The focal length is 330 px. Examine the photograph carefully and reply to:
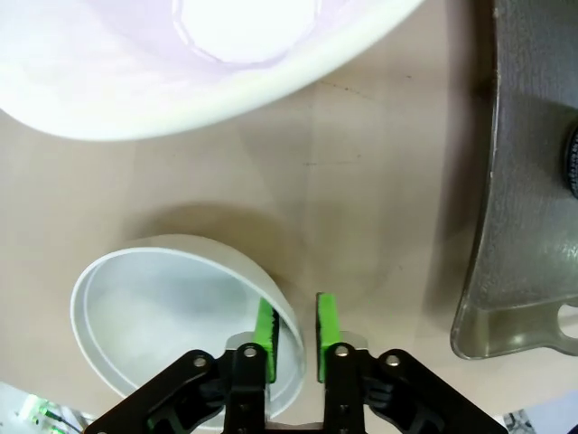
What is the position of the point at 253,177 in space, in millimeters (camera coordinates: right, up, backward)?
(-19, 22, -151)

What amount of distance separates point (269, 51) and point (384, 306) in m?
0.144

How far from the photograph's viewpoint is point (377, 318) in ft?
0.594

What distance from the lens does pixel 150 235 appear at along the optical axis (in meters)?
0.164

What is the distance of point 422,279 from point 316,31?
137mm

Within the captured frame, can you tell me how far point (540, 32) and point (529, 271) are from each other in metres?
0.139

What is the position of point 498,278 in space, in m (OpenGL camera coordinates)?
(0.120, -0.032, -0.166)

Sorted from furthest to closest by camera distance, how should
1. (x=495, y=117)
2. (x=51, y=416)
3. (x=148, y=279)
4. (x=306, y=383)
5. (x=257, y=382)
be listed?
(x=51, y=416) → (x=306, y=383) → (x=148, y=279) → (x=495, y=117) → (x=257, y=382)

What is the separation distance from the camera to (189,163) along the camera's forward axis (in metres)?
0.149

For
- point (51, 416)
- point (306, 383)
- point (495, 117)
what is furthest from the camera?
point (51, 416)

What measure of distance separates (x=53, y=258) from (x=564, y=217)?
0.319 m

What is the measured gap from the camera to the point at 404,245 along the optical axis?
0.163 meters

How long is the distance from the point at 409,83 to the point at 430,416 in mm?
131

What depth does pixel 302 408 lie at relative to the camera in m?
0.214

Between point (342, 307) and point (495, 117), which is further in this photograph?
point (342, 307)

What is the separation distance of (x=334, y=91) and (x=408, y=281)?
10.7 cm

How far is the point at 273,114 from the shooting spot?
0.140 metres

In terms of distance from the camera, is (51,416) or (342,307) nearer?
(342,307)

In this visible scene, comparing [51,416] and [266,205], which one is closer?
[266,205]

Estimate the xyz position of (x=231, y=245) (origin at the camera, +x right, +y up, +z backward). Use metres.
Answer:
(-0.031, -0.011, -0.164)

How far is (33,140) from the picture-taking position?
0.468ft

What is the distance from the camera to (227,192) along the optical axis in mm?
154

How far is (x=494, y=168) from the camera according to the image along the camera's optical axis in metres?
0.140
